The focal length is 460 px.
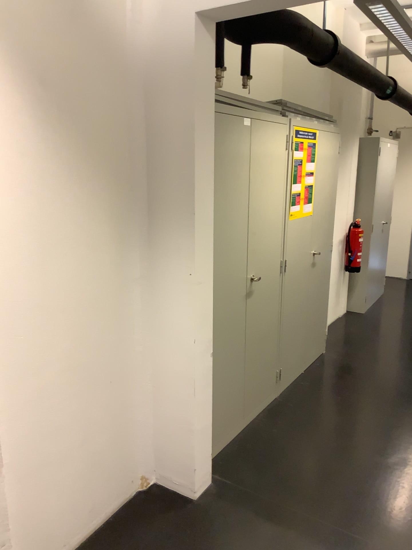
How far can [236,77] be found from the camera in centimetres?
227

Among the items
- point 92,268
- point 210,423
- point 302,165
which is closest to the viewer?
point 92,268

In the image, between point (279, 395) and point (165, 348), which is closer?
point (165, 348)

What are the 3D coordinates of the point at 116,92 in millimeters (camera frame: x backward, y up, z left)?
(-1863, 720, 364)

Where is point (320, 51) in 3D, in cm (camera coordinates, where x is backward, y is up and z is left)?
(-249, 118, -62)

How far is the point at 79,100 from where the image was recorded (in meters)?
1.71

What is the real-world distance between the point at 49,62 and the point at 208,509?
203 centimetres

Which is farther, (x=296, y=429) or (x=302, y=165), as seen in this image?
(x=302, y=165)

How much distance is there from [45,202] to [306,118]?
7.14ft

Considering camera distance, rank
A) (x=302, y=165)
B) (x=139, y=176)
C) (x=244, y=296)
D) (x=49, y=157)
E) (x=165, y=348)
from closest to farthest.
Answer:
1. (x=49, y=157)
2. (x=139, y=176)
3. (x=165, y=348)
4. (x=244, y=296)
5. (x=302, y=165)

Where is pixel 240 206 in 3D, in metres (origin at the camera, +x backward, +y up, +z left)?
(-2.52, 0.35, -0.19)

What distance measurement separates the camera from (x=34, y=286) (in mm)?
1642

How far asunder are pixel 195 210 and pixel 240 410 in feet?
4.74

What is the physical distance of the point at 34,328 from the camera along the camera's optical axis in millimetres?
1668

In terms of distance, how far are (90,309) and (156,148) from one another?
0.75m

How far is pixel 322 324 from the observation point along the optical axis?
4.01 meters

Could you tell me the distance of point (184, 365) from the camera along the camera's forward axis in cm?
213

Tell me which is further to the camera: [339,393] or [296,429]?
[339,393]

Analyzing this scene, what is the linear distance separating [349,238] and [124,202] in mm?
3534

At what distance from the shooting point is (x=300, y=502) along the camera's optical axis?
7.27ft

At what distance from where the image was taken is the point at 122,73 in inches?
73.9

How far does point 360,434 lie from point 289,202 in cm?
154

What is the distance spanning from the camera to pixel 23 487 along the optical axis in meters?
1.71
